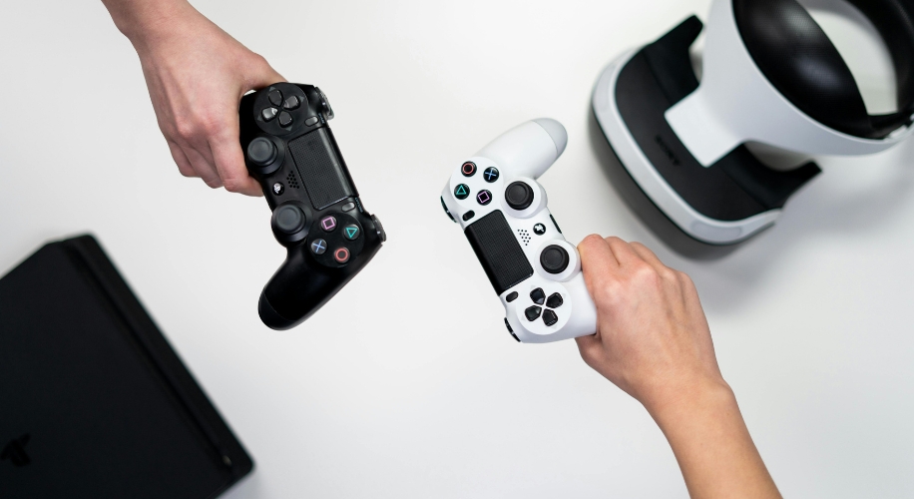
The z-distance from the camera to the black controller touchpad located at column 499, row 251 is 60.3 centimeters.
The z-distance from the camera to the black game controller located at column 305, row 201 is 58.4 centimeters.
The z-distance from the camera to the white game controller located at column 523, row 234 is 60.3 centimeters.
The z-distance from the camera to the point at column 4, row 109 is 83.1 centimeters.
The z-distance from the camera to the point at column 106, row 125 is 82.8 centimeters.
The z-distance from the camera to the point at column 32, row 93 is 83.4 centimeters.
